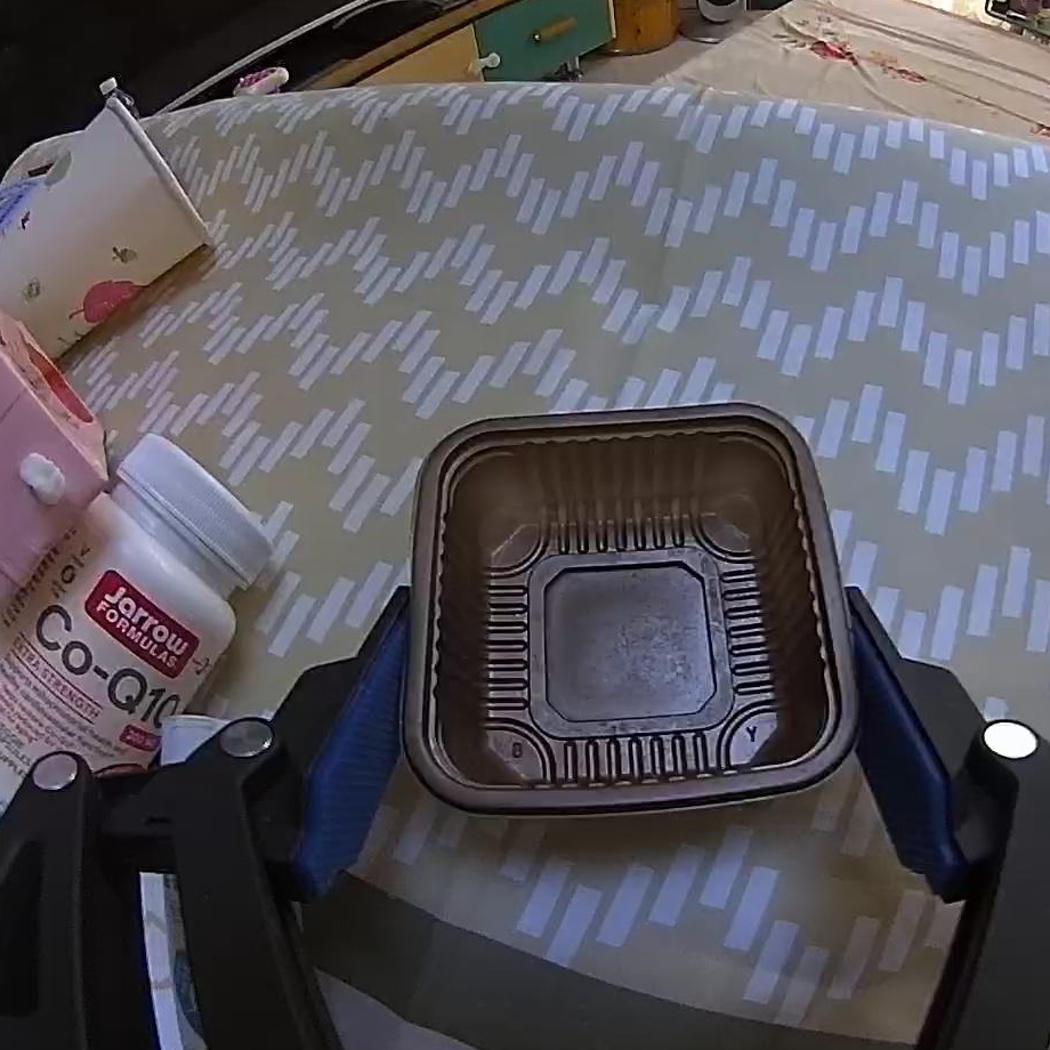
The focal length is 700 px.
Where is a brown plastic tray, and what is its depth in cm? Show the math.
Position in the image: (629, 628)
Edges: (412, 622), (840, 598)
Span in the image = sqrt((840 - 412)**2 + (622 - 598)**2) = 429 px
Actual span ~ 6.5 cm
Distance = focal length * actual span / span in the image = 700 * 6.5 / 429 = 10.6 cm
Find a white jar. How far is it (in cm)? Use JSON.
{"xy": [115, 633], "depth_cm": 10.0}
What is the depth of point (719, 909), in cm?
10.1
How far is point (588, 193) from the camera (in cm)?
20.6
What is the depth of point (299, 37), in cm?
133.5
